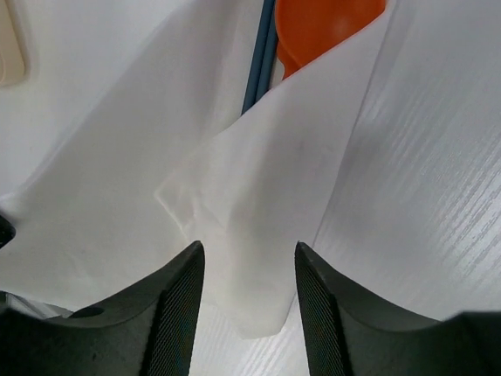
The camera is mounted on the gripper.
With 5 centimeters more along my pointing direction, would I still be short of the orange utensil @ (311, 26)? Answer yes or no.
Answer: Yes
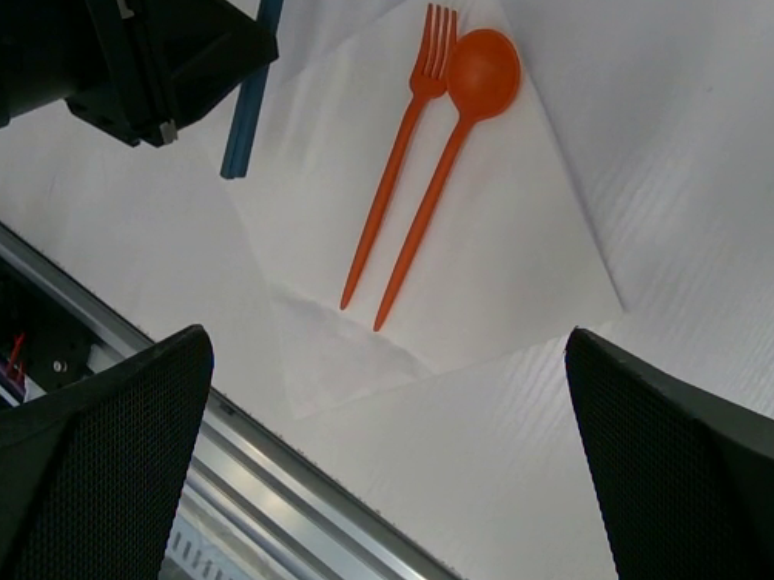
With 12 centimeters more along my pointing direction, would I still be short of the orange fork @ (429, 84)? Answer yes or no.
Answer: Yes
